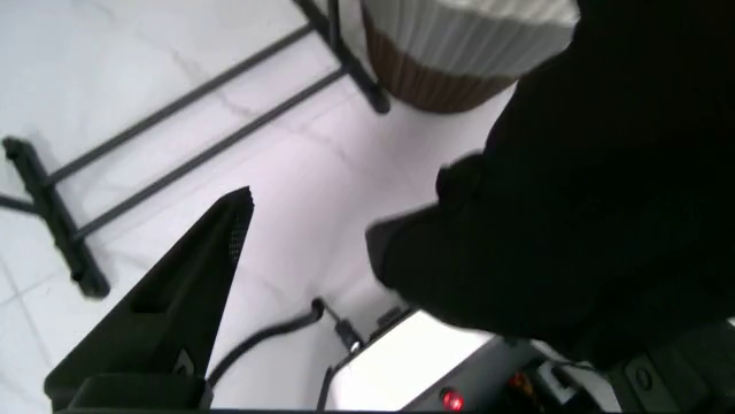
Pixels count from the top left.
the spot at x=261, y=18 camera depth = 0.914 metres
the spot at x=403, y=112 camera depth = 0.864 metres
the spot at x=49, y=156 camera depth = 0.808 metres
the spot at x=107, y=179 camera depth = 0.799 metres
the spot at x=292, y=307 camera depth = 0.754 metres
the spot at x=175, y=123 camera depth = 0.836 metres
